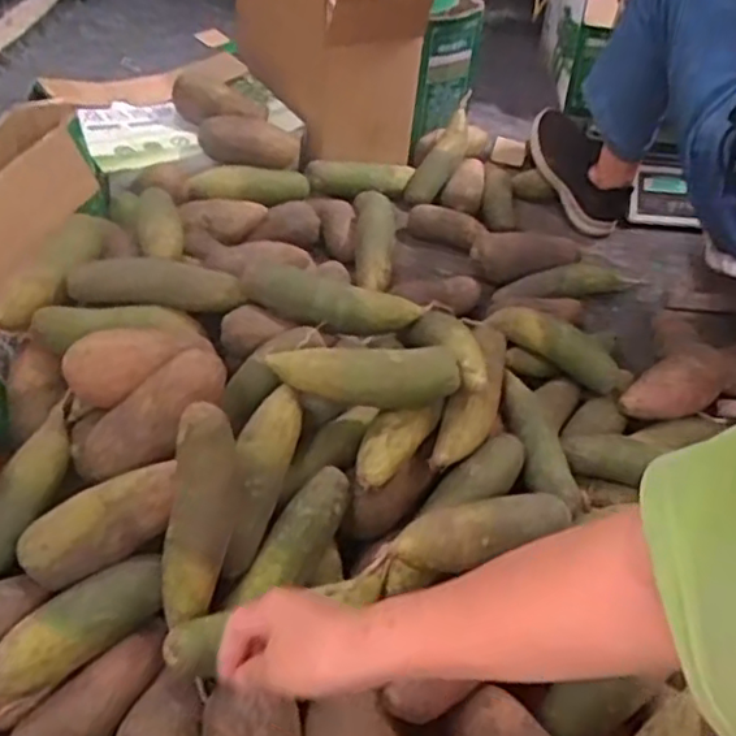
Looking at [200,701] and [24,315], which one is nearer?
[200,701]

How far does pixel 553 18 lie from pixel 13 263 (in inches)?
49.85

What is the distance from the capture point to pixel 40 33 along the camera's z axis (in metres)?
1.771

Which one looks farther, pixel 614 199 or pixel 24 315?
pixel 614 199

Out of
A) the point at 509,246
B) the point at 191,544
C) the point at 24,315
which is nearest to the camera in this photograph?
the point at 191,544

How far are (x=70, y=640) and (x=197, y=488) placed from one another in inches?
6.41

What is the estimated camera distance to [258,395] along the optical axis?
31.79 inches

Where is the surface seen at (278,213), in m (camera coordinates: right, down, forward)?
(-0.136, -0.235, 1.184)

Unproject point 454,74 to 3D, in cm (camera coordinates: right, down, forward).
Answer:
(15.8, -53.6, 141.8)

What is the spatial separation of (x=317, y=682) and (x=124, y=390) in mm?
400

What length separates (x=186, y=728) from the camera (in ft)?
2.107

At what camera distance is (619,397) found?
990 mm

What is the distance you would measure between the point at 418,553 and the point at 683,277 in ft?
2.762

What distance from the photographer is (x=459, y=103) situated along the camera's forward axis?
1.434 metres

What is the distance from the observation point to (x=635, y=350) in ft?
3.817

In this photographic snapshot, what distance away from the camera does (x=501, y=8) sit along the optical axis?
6.671 feet

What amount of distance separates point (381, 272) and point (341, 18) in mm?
416

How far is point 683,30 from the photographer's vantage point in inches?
38.96

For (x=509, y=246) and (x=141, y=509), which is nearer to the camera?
(x=141, y=509)

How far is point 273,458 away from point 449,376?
188 mm

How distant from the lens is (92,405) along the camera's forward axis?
79.6 centimetres

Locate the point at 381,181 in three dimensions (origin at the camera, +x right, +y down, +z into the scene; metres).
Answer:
(0.024, -0.331, 1.374)

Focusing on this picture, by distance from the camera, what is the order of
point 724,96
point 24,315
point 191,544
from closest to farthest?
point 191,544
point 24,315
point 724,96
